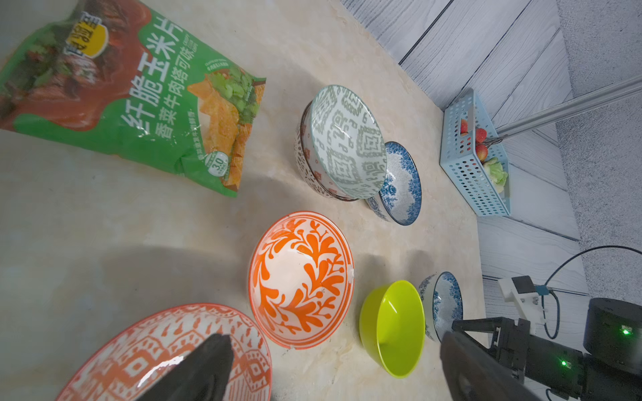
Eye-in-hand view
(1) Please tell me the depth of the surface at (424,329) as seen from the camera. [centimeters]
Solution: 32.2 centimeters
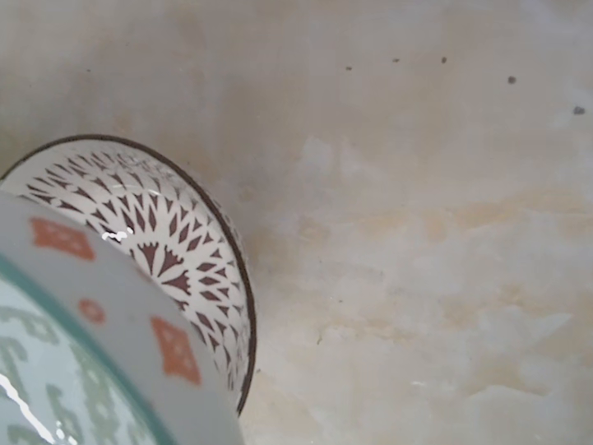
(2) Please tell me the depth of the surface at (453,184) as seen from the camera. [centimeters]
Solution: 20.8 centimeters
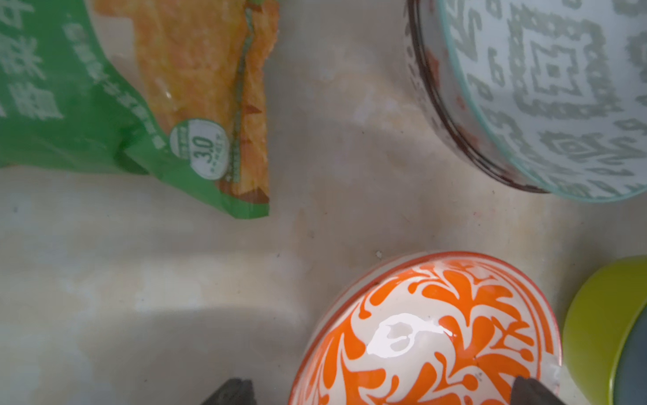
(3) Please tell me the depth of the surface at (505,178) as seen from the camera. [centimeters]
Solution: 9.2 centimeters
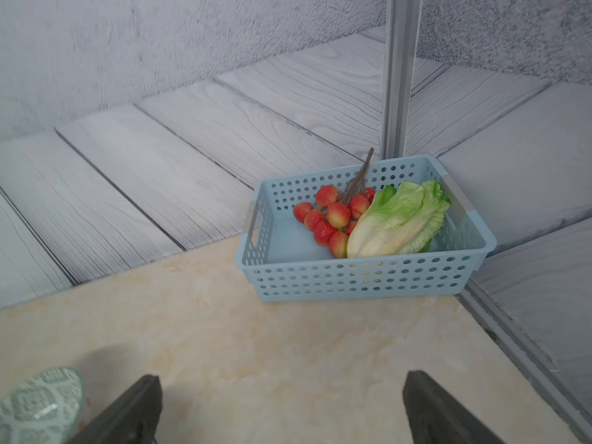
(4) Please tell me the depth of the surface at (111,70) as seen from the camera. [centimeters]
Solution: 35.3 centimeters
